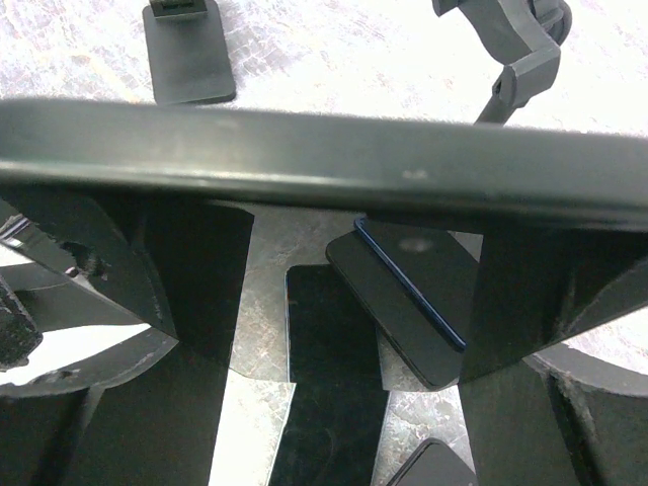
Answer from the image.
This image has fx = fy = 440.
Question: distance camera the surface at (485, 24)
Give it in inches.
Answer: 7.9 in.

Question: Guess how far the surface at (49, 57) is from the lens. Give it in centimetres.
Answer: 40.7 cm.

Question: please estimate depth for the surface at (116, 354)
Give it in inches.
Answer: 3.6 in.

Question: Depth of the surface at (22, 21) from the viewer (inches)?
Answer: 16.5 in.

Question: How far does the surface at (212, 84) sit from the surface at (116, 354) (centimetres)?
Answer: 35.4 cm.

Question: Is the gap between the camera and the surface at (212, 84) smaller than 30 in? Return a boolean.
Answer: True

